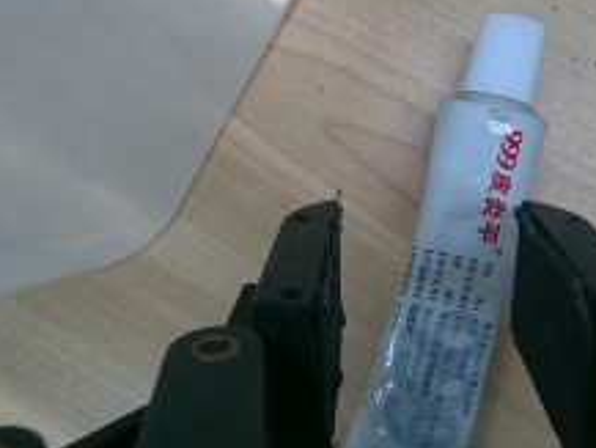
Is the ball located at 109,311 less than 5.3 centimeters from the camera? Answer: not in view
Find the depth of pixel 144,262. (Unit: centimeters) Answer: 14.3 centimeters
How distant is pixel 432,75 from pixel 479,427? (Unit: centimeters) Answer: 7.9 centimeters
